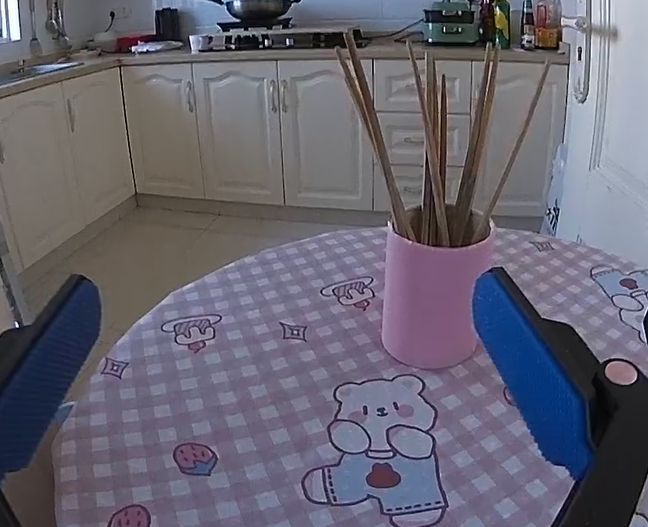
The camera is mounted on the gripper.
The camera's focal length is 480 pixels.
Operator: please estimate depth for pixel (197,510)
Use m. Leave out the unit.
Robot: 0.25
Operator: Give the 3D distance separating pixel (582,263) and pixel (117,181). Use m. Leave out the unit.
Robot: 2.13
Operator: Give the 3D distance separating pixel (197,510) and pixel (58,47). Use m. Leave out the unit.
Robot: 2.70
